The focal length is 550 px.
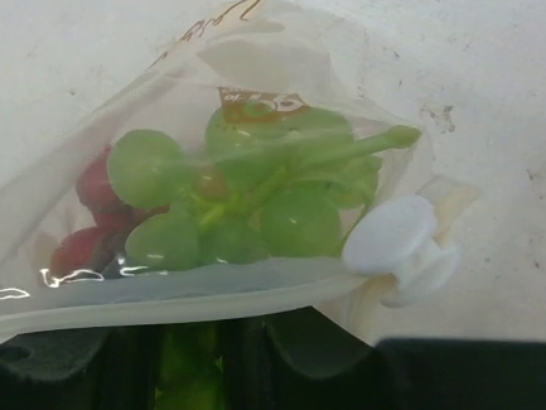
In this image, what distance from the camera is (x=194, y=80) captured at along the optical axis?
1.127ft

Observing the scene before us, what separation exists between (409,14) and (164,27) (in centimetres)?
15.3

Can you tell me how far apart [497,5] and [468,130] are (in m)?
0.074

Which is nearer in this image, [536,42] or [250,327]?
[250,327]

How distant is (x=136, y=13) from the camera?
1.172ft

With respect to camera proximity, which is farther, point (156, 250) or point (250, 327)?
point (156, 250)

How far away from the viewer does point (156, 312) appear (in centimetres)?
9.7

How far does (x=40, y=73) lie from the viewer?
364mm

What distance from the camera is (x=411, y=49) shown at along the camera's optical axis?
1.080 ft

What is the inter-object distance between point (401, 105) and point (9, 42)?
0.899ft

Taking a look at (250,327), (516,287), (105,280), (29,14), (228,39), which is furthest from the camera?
(29,14)

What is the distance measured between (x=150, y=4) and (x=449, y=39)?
0.190 m

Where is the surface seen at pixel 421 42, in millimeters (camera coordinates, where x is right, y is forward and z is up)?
(86, 329, 95)

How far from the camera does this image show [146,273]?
11.0cm

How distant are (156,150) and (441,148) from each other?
0.231 metres

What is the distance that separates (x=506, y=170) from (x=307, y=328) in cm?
26.3

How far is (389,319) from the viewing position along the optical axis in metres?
0.317

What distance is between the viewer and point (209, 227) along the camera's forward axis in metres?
0.118

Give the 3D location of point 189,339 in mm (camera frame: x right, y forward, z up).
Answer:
(-18, 117, -29)

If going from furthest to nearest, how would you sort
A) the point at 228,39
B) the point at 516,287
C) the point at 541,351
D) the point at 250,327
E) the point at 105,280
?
the point at 228,39 → the point at 516,287 → the point at 105,280 → the point at 250,327 → the point at 541,351

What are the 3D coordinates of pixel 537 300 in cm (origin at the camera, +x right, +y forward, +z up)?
(13.8, 31.0, -5.0)

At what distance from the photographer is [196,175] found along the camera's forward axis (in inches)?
4.94

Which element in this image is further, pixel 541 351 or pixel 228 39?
pixel 228 39
